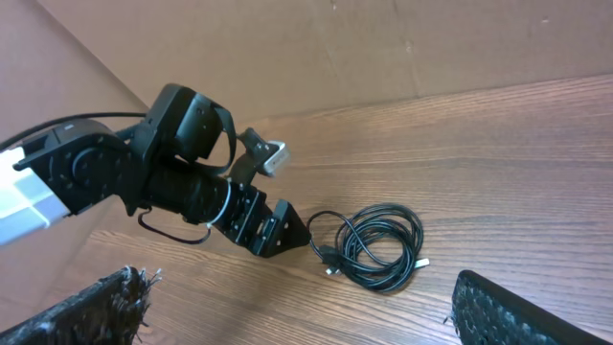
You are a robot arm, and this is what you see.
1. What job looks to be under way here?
Possibly handling a cable
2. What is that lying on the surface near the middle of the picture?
It is a coil of black cable.
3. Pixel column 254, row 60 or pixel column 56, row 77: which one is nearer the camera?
pixel column 254, row 60
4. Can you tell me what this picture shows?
A black jointed device with cables reaches in from the left over a brown surface where a dark cable lies coiled, with a plain brown wall behind and dark gripper tips at the bottom edges.
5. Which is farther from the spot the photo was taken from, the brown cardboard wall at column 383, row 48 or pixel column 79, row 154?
brown cardboard wall at column 383, row 48
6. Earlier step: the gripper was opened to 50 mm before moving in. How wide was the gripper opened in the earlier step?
It was opened to 50 mm.
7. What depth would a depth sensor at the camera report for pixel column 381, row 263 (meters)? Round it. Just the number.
0.45
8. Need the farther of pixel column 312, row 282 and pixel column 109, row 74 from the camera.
pixel column 109, row 74
